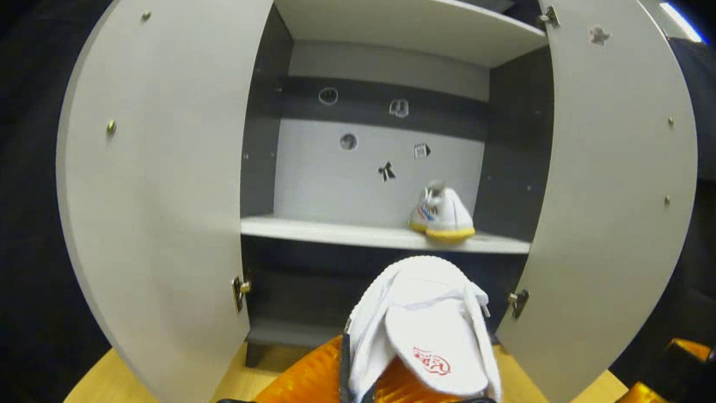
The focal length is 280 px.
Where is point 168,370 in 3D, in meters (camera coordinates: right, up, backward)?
(-0.180, -0.175, -0.162)

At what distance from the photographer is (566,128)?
29.7 centimetres

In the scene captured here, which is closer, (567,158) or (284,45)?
(567,158)

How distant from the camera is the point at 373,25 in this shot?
44.9cm

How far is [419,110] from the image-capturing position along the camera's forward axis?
0.579 metres

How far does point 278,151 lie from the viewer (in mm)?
604

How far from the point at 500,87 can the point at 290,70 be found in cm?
47.5

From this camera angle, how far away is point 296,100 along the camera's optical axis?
57.6cm

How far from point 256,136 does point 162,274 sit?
0.309 meters

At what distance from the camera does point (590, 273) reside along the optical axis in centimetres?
22.8

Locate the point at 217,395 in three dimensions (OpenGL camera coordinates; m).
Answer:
(-0.252, -0.378, -0.314)

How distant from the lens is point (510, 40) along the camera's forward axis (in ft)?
1.252

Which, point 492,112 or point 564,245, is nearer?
point 564,245

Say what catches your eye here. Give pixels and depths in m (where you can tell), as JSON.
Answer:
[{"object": "white canvas shoe", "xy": [429, 326]}, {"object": "grey shoe cabinet", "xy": [410, 26], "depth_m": 0.433}]

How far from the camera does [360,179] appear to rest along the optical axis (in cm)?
61.8

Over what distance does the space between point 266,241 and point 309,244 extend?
0.347ft

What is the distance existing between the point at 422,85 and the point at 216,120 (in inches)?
18.55

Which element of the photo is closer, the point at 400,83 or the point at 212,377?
the point at 212,377
